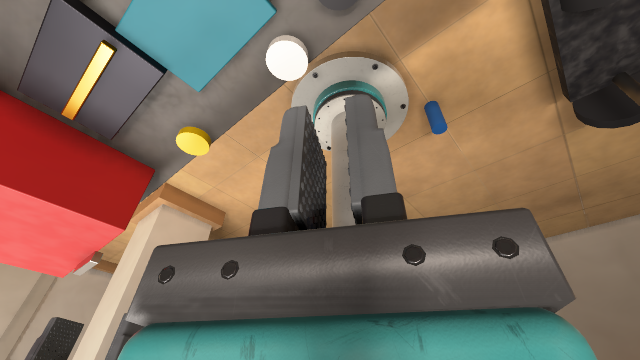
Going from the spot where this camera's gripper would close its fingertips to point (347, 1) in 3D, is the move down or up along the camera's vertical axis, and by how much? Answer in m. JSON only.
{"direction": "up", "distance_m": 0.167}

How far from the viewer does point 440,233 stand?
0.062 meters

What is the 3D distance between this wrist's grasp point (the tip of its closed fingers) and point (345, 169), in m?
0.878

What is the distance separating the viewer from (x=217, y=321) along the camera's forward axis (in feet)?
0.212

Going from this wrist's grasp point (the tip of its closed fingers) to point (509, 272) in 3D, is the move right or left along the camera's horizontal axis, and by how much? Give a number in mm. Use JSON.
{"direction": "right", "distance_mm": 30}

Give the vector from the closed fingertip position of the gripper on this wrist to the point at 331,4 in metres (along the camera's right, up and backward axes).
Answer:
(0.006, 0.165, -0.172)

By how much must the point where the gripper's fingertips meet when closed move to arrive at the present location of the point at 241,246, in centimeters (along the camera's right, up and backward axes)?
(-2.7, -3.8, 5.7)

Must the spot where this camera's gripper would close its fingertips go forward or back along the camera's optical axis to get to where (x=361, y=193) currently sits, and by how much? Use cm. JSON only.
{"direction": "back", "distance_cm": 4.7}

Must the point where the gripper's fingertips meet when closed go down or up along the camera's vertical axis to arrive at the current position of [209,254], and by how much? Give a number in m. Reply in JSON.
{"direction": "down", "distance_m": 0.040}

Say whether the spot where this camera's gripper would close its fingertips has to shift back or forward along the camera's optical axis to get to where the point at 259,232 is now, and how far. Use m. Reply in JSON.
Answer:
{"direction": "back", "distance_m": 0.049}

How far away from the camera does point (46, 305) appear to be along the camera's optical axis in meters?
2.446

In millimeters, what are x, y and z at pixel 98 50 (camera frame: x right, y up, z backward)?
(-259, 151, -332)

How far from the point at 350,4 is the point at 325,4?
0.026m

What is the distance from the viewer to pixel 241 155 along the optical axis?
1.630 m

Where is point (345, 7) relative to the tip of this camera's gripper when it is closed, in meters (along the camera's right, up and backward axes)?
(0.021, 0.163, -0.174)

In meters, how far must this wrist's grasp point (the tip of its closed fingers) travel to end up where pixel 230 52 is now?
0.284

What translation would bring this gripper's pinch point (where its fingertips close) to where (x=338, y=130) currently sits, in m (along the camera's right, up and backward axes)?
(0.068, 0.180, -1.024)

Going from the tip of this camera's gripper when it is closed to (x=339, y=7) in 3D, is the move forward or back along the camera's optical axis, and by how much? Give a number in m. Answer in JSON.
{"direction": "forward", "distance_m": 0.174}
